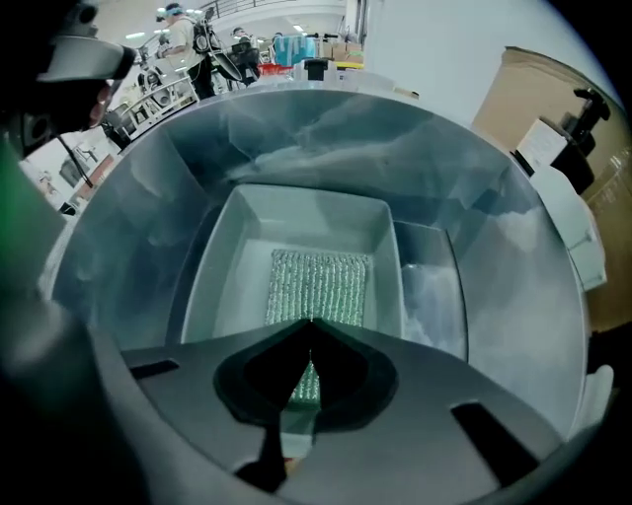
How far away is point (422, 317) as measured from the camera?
132 mm

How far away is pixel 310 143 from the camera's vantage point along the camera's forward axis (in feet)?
0.345

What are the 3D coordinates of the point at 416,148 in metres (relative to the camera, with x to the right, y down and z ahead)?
(0.083, -0.082, 0.094)

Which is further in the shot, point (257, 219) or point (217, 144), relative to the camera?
point (257, 219)

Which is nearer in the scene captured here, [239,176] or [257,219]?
[239,176]

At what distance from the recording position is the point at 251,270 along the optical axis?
148 mm

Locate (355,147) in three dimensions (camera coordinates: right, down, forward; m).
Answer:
(0.032, -0.082, 0.105)

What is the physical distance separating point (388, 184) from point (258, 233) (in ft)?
0.493

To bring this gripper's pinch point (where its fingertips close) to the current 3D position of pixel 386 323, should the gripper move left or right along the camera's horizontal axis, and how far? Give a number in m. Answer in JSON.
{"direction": "right", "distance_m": 0.070}

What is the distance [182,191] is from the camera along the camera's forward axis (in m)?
0.123

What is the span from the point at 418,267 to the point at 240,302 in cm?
20.1

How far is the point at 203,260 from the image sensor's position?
0.362ft

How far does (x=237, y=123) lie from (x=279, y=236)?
0.116m

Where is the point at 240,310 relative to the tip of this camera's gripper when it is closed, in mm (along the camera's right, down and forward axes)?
(-67, 8, 25)

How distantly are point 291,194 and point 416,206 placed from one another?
5.64 inches

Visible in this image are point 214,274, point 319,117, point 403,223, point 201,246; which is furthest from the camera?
point 403,223

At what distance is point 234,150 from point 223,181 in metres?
0.047

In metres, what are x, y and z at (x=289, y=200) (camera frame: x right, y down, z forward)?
(-0.026, -0.049, 0.148)

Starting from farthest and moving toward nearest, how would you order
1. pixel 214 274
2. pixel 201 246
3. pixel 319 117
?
pixel 201 246
pixel 214 274
pixel 319 117

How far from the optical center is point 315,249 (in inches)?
6.31

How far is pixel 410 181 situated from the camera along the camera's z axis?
124mm

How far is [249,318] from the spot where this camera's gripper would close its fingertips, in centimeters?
6.9

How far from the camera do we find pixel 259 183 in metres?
0.147

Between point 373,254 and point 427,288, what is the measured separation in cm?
7.7

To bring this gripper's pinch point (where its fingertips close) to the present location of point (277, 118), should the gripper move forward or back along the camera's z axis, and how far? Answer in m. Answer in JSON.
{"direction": "back", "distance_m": 0.019}

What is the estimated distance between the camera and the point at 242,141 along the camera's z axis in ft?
0.339

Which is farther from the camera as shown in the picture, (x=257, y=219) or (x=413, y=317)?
(x=257, y=219)
